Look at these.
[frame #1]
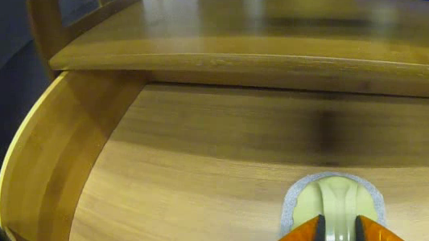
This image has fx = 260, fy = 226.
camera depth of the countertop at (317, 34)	0.157 metres
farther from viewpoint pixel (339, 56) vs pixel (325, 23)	pixel (325, 23)
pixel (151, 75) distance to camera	0.342 metres
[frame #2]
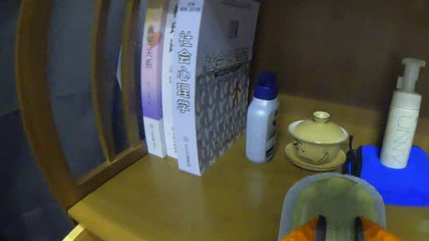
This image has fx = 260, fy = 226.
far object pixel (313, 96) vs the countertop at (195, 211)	pixel (313, 96)
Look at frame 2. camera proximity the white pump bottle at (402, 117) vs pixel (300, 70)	the white pump bottle at (402, 117)
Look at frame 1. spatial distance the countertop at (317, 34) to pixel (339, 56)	0.037 metres
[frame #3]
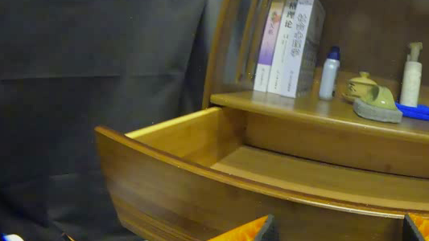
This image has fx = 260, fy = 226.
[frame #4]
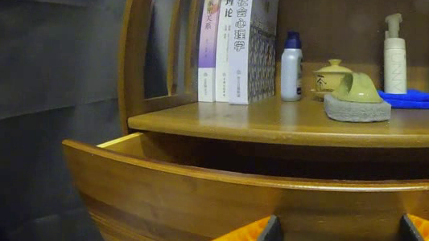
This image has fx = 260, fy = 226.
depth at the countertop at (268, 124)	0.270 metres
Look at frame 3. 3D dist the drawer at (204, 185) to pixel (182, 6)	1.014 metres
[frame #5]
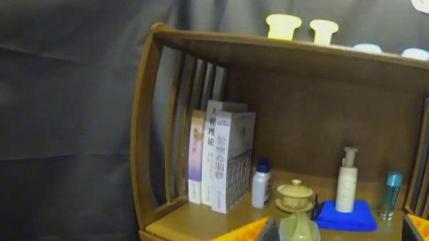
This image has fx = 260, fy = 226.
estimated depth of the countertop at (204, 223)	0.507 metres
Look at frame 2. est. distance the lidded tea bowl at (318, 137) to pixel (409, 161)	0.154 metres
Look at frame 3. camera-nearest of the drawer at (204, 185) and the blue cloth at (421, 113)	the drawer
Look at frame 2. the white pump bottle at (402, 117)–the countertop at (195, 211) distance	0.290 metres
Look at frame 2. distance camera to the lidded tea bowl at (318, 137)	0.310 metres
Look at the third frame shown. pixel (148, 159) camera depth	0.188 metres
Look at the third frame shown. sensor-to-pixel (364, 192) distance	0.328 metres
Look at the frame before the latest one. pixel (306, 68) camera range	0.531 metres
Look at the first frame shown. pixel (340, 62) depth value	0.128 metres
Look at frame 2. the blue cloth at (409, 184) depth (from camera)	0.250 metres
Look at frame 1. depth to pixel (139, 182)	0.248 metres
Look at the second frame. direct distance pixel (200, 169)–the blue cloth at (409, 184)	0.267 metres
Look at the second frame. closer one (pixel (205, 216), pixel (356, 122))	pixel (205, 216)
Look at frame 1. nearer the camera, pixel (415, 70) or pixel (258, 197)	pixel (415, 70)
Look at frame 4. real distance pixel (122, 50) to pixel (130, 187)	0.182 metres
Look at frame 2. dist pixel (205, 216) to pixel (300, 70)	0.293 metres
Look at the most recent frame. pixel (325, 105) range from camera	0.614 metres
